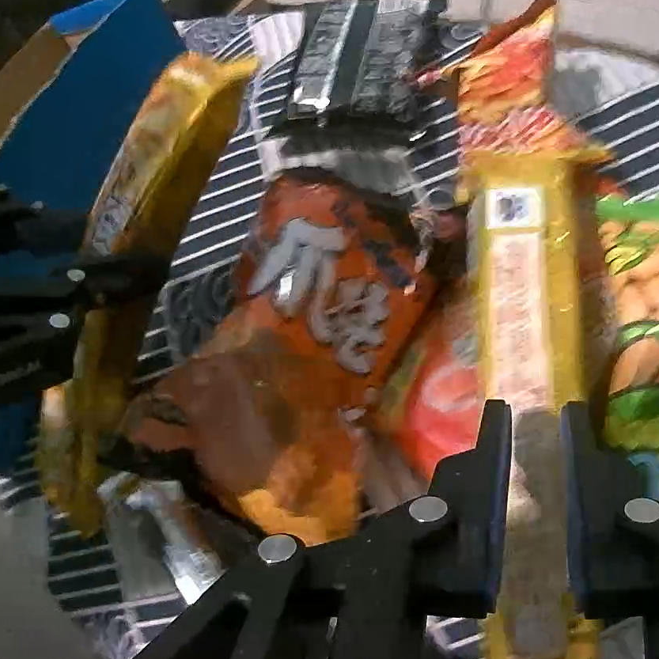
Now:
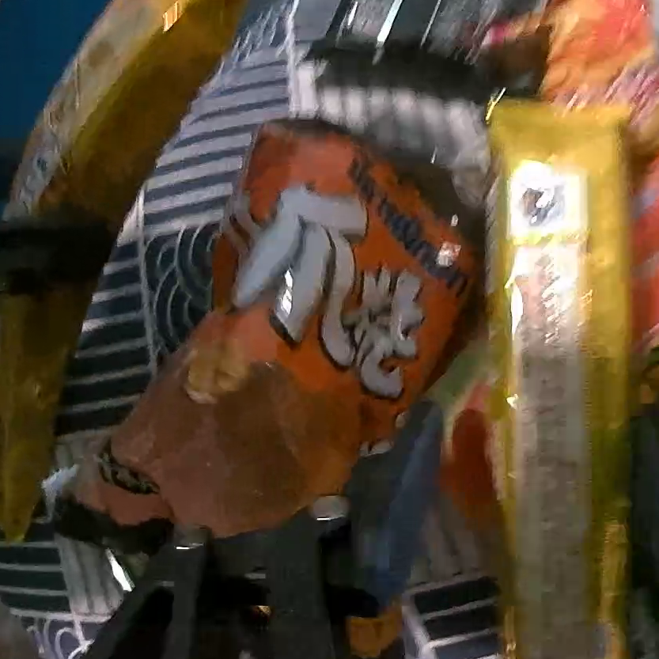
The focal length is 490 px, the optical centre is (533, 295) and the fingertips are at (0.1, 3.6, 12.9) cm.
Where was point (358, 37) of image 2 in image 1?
[306, 109]
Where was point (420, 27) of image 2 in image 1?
[349, 93]
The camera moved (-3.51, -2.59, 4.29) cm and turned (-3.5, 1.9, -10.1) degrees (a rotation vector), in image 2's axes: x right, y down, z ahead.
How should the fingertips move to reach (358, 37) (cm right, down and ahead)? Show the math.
In image 1: (306, 109)
Lens distortion: too large to triangulate
Depth ≈ 16.0 cm
Right of the camera ≈ -6.7 cm
Down from the camera ≈ -9.9 cm
From the fingertips = (right, down, depth) - fingertips = (-6.7, -9.9, 16.0) - (0.1, 3.6, 12.9) = (-6.8, -13.5, 3.1) cm
Would closing now pinch that exact spot? no
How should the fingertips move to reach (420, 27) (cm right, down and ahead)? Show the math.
In image 1: (349, 93)
Lens distortion: too large to triangulate
Depth ≈ 16.4 cm
Right of the camera ≈ -4.3 cm
Down from the camera ≈ -10.3 cm
From the fingertips = (right, down, depth) - fingertips = (-4.3, -10.3, 16.4) - (0.1, 3.6, 12.9) = (-4.4, -13.9, 3.5) cm
Would closing now pinch that exact spot? no
